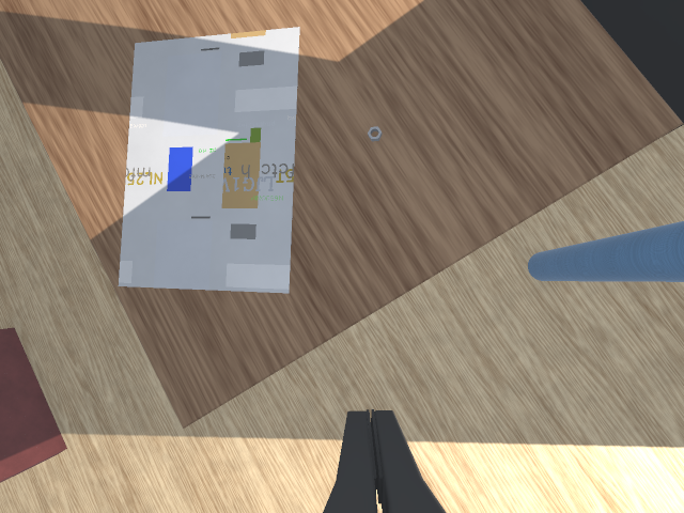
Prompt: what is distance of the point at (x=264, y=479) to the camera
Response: The camera is 1.24 m from the point at (x=264, y=479).

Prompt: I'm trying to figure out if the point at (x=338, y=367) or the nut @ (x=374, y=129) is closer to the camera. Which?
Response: The nut @ (x=374, y=129), I think.

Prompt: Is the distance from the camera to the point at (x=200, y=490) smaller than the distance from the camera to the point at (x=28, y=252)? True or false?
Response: True.

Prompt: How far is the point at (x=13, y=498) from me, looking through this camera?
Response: The point at (x=13, y=498) sits about 1.41 m away.

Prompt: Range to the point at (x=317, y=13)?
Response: I'd estimate 0.41 m.

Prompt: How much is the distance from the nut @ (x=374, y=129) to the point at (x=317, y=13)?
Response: It comes to 0.15 m.

